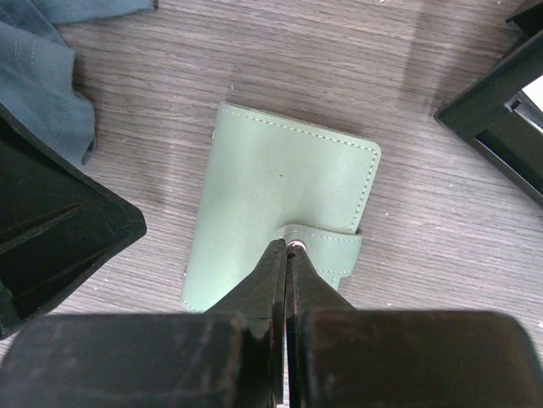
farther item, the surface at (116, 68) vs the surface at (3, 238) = The surface at (116, 68)
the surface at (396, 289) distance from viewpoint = 18.7 cm
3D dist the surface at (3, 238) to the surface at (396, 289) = 16.6 cm
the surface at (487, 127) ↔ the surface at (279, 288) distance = 9.5 cm
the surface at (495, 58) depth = 15.5 cm
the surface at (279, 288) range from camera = 9.6 cm
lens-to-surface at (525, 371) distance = 3.0 cm
